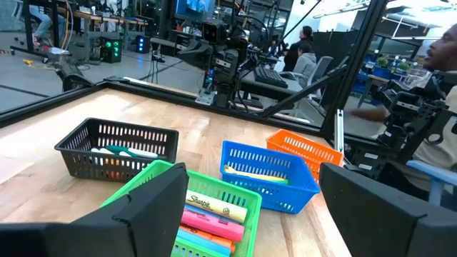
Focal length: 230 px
**Say whether the blue highlighter at <213, 246> is left of the gripper. Return a boolean.**
True

**left or right of the jaws: the green basket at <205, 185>**
left

**Along the approach direction, how far is the blue highlighter at <213, 246> past the fingertips? Give it in mm. Roughly is fine. Leave out the unit.**
100

**what's the forward distance to the green basket from the fingertips along the tool axis
Give it in mm. Roughly is fine. Leave out the unit.**
181

